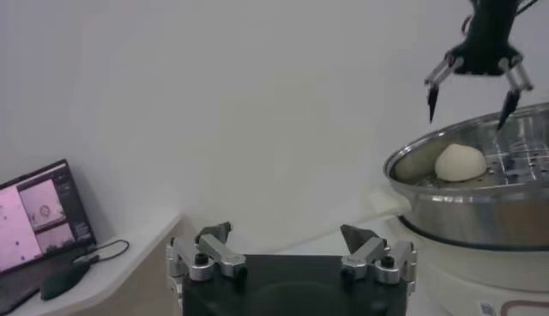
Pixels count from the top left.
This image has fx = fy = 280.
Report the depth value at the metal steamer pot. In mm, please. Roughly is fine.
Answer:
274 mm
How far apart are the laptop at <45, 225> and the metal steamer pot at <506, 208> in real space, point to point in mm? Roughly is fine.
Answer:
1021 mm
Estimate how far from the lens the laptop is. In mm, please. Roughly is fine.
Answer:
783 mm
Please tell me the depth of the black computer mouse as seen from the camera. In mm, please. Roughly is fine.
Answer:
526 mm
